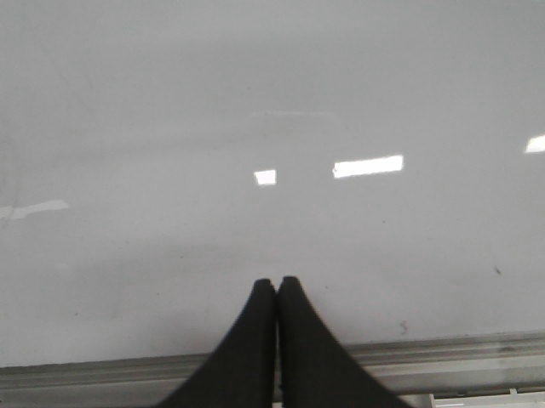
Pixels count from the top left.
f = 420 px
What's the camera depth reading for the rail at pixel 85,369?

About 16.9 centimetres.

Say whether the arm needs to shift left or right to align with the rail at pixel 85,369.

Left.

